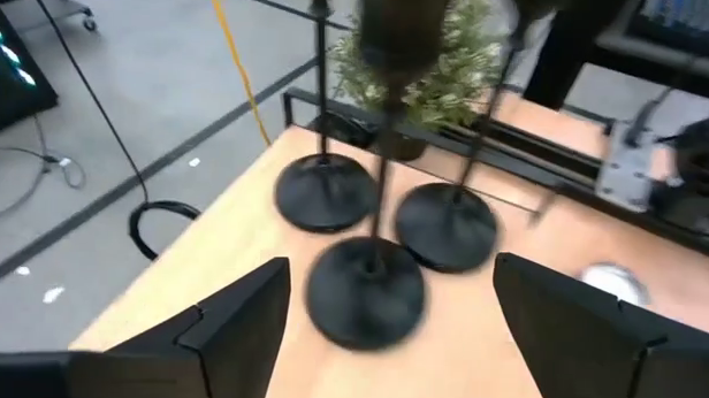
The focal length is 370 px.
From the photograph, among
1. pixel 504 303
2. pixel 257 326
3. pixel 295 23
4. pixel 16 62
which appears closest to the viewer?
pixel 257 326

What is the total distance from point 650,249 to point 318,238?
1.330ft

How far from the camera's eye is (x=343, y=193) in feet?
0.78

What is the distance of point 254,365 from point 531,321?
2.52 inches

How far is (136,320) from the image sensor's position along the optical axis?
0.627 feet

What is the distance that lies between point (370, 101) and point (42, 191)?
5.748 feet

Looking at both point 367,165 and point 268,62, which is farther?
point 268,62

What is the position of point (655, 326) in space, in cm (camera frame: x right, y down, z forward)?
(5.2, 2.2, 6.3)

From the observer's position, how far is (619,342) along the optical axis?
6.2 centimetres

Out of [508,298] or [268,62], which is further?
[268,62]

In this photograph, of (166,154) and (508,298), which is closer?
(508,298)

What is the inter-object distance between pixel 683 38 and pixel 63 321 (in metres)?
1.69

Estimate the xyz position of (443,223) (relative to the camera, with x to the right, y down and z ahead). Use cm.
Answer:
(5.3, 1.5, 22.2)

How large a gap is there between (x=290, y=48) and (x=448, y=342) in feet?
8.33

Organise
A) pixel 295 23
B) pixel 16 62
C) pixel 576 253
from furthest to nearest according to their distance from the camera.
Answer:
pixel 295 23
pixel 16 62
pixel 576 253

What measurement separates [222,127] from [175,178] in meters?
0.39

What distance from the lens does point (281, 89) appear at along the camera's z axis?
213.7 cm

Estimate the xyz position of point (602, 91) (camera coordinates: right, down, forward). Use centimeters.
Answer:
(150.1, -65.2, 223.4)

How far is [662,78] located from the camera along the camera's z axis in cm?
61.4

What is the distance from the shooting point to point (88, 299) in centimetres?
122.7

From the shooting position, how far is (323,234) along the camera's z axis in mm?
235

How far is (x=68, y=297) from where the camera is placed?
1.23m

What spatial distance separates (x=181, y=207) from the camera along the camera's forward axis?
4.008 ft
